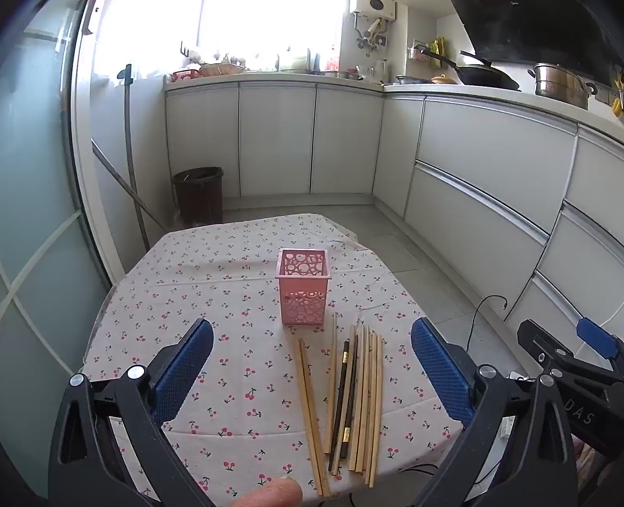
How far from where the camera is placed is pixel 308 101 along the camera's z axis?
1.12 metres

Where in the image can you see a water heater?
(373, 6)

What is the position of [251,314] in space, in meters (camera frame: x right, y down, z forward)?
(-0.103, 0.104, 0.400)

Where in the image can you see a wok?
(488,74)

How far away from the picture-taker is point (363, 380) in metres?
0.30

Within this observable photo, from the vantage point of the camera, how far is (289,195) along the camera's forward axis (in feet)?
4.62

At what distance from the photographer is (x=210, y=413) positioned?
0.795ft

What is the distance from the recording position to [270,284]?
469 mm

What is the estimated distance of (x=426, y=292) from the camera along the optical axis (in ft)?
2.85

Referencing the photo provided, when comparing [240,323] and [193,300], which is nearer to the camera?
[240,323]

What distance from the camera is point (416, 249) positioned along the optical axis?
113.5 cm

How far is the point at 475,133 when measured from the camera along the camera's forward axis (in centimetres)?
64.0

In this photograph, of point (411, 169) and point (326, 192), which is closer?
point (411, 169)

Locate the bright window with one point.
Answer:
[218, 25]

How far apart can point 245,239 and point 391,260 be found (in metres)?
0.68

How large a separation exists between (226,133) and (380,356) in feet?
4.04

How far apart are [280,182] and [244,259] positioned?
3.029ft

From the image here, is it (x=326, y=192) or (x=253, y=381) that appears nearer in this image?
(x=253, y=381)

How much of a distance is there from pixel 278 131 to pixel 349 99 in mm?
436

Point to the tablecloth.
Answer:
(234, 295)

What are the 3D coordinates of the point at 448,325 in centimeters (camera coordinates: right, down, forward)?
(46.6, 24.6, 72.0)

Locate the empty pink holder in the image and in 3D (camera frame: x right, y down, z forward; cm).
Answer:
(303, 290), at (-1.2, 5.3, 34.8)

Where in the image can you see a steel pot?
(559, 83)
